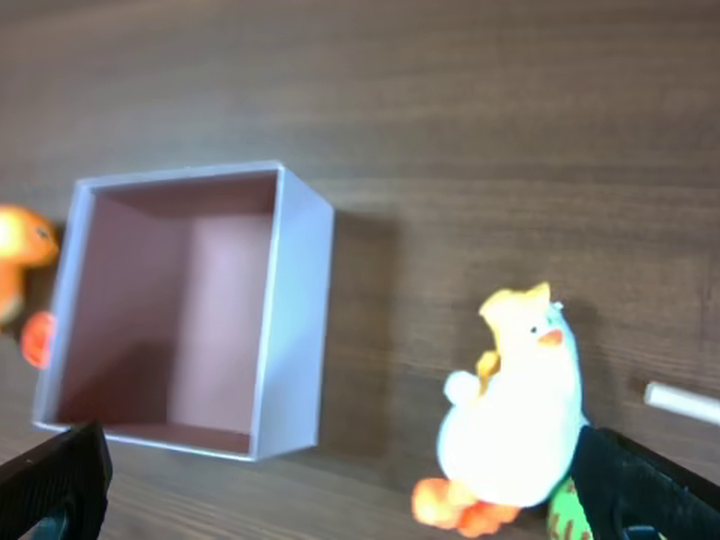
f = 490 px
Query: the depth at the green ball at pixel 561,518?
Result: Close to 27.4cm.
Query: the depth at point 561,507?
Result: Close to 27.5cm.
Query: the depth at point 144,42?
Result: Close to 54.5cm.
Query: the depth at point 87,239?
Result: Close to 39.2cm.
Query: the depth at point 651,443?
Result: Close to 30.0cm.
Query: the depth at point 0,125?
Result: Close to 60.5cm.
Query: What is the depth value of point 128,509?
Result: 41.5cm, roughly.
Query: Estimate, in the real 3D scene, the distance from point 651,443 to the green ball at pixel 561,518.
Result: Around 7.9cm, point to point.
